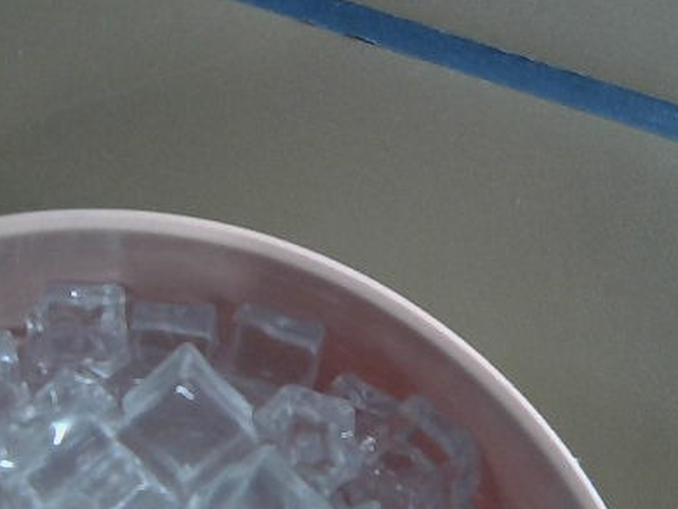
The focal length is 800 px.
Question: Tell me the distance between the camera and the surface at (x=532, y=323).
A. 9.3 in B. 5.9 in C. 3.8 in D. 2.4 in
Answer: A.

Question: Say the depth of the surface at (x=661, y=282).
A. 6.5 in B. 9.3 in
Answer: B.

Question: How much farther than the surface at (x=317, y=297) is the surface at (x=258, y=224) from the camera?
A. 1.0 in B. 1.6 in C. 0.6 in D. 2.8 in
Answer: D.

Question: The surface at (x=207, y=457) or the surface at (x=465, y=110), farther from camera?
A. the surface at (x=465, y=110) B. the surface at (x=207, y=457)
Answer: A.

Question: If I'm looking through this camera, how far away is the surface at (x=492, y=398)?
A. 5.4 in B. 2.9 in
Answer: A.

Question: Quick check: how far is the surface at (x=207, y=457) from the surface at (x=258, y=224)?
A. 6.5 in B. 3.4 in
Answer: B.

